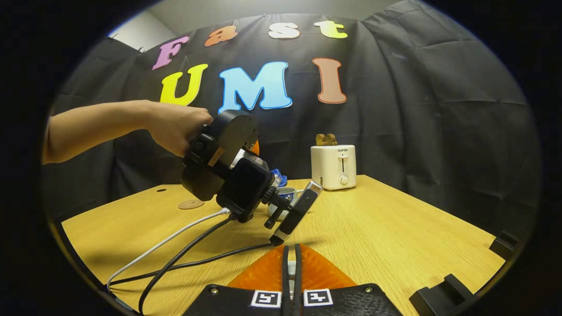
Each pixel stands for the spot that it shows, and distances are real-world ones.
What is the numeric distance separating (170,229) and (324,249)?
13.41 inches

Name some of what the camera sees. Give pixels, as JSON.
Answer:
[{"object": "teapot", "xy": [275, 210]}]

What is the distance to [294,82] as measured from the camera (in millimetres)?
727

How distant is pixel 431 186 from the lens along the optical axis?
1.549 feet

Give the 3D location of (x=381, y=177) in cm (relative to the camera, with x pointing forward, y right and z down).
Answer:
(69.2, 47.5, 9.6)

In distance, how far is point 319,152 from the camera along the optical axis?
0.564 metres

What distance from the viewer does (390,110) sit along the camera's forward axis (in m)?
0.645

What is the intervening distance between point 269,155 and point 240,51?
672 mm

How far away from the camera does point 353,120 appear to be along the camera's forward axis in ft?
2.432

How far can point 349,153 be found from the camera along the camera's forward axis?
51.0cm

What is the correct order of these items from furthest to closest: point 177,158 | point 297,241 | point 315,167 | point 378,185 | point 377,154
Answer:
point 177,158 → point 377,154 → point 315,167 → point 378,185 → point 297,241

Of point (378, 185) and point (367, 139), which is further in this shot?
point (367, 139)

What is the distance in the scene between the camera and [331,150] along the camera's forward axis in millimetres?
516

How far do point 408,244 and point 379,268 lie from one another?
0.263ft

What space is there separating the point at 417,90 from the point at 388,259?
0.783 meters

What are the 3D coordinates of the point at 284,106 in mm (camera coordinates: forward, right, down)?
(735, 14, -270)

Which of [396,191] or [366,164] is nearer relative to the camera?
[396,191]

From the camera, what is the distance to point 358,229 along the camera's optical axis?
0.848ft
